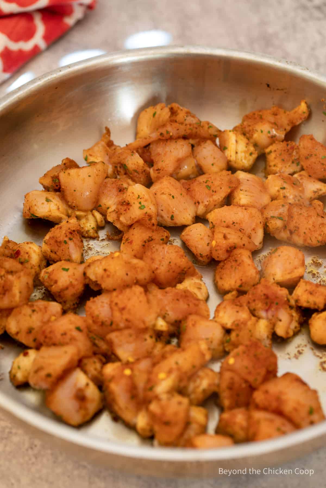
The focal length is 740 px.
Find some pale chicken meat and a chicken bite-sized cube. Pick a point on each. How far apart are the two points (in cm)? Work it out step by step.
Pale chicken meat: at (210, 190), depth: about 51.1 cm
Chicken bite-sized cube: at (117, 272), depth: about 45.1 cm
Gap across the image: about 8.1 cm
Depth gap = 51.1 - 45.1 = 6.0 cm
Distance = sqrt(gap across the image^2 + depth gap^2) = sqrt(8.1^2 + 6.0^2) = 10.1 cm
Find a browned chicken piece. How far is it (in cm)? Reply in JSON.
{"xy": [271, 124], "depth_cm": 54.9}
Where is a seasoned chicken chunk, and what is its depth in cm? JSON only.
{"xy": [74, 398], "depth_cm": 41.1}
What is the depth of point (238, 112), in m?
0.58
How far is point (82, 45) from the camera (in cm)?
67.3
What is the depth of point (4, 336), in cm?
46.0
